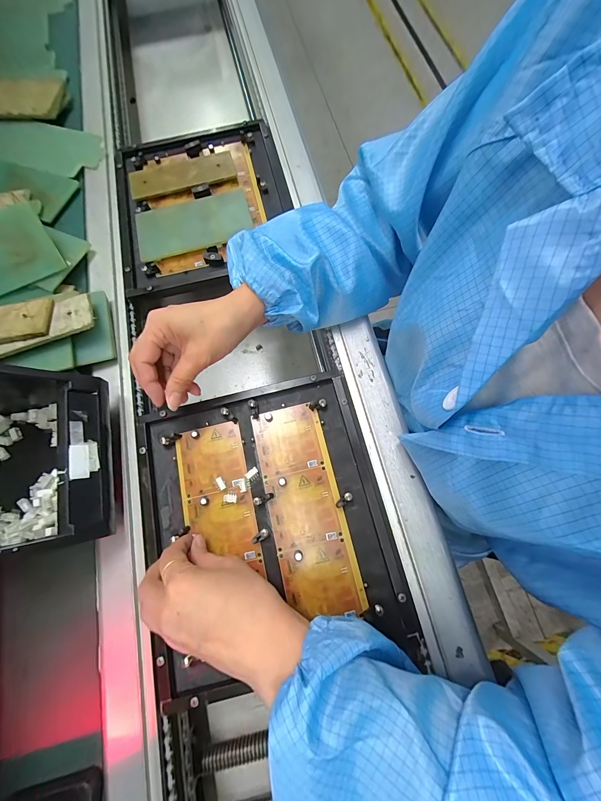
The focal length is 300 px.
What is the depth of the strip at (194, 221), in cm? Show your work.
Endpoints: (137, 239), (249, 211)
Real size ≈ 16.0 cm
Size in the image = √((249 − 137)² + (239 − 211)²) = 115 px
Distance = focal length × real size ÷ size in the image = 300 × 16.0 ÷ 115 = 41.7 cm
